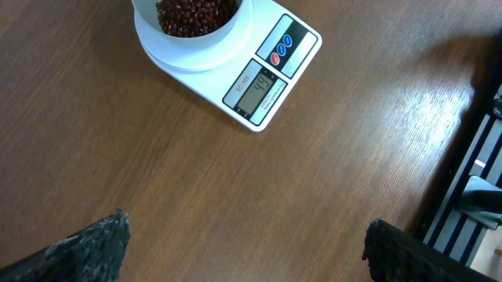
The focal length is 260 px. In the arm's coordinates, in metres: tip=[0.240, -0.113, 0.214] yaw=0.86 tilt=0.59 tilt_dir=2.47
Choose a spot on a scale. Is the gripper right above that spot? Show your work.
Scale: at (243, 71)
Where the gripper would land: (255, 192)
Gap right in the image ≈ -0.016 m
Gap up in the image ≈ 0.149 m
Image right, in the arm's axes = (cos(yaw), sin(yaw)) = (cos(0.86), sin(0.86)) = (0.652, 0.758)
Image up, in the arm's axes = (-sin(yaw), cos(yaw)) = (-0.758, 0.652)
Move = gap right · image right + gap up · image up = -0.016 · (0.652, 0.758) + 0.149 · (-0.758, 0.652) = (-0.123, 0.085) m
Target = tip + move = (0.240, -0.113) + (-0.123, 0.085) = (0.117, -0.028) m
Distance to move = √((-0.123)² + 0.085²) = 0.150 m
Lined up (within 0.02 m)? 0.150 ≥ 0.02, so no
